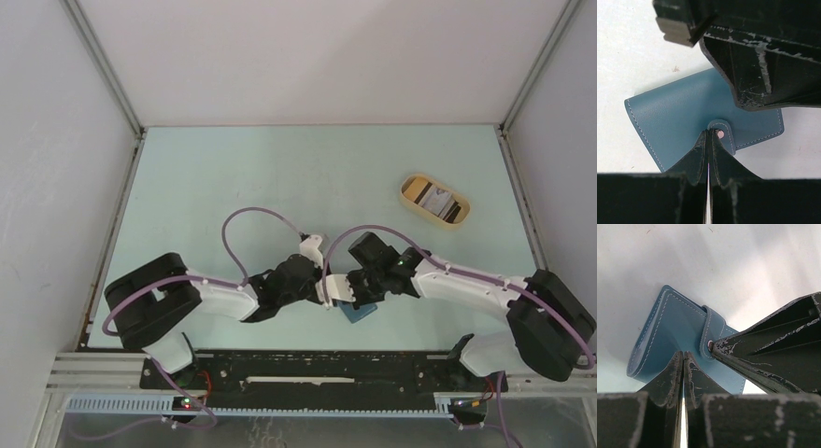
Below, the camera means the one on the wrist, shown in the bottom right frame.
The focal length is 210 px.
Question: Distance, please: fingertips to the blue wallet @ [677, 330].
Answer: about 20mm

